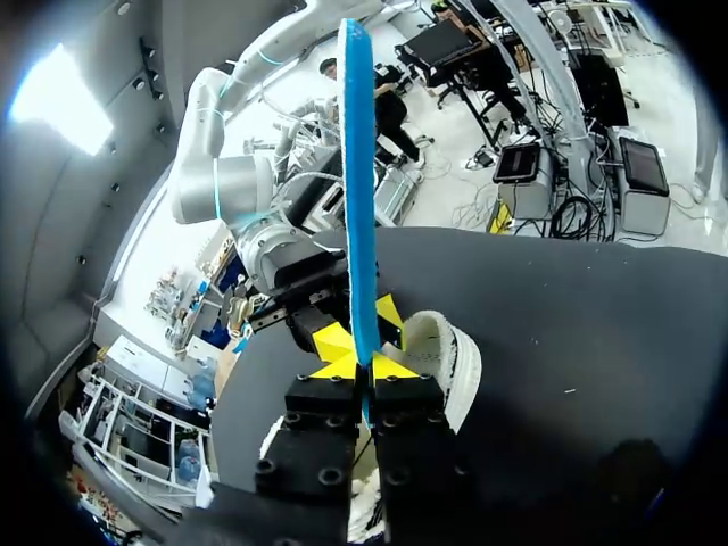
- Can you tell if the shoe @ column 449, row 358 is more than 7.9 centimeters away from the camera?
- Yes
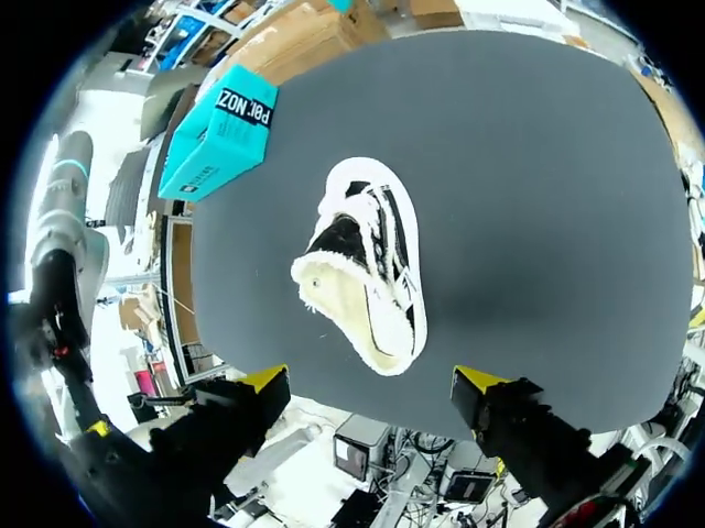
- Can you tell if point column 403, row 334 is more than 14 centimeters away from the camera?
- Yes
